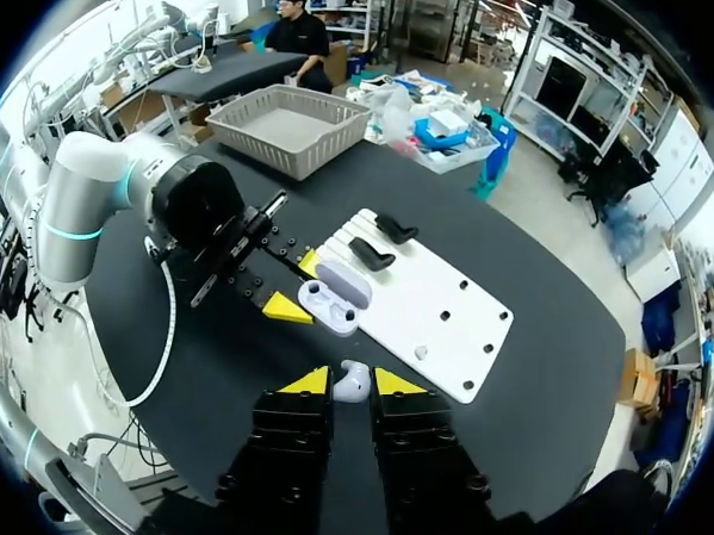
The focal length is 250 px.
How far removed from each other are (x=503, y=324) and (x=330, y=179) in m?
0.391

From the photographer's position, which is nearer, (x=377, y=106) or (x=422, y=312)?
(x=422, y=312)

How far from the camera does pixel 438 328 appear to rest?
0.318 metres

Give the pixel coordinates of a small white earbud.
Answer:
[351, 390]

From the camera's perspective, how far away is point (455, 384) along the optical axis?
11.08 inches

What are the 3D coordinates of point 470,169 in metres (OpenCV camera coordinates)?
(0.390, -0.339, 0.760)

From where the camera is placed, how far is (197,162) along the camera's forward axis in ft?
0.482

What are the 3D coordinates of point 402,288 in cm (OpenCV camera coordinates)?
(6.3, 3.0, 34.4)

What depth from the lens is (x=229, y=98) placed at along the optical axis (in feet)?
3.060

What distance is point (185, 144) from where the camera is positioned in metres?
1.656

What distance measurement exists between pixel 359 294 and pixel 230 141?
1.729 ft

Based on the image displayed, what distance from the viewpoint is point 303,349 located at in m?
0.302

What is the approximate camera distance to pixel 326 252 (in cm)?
36.5

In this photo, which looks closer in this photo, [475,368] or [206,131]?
[475,368]

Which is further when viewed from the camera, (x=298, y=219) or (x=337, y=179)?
(x=337, y=179)

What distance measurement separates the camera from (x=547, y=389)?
0.280 m

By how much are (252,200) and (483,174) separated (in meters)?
1.237

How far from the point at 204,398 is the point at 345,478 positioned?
207 millimetres
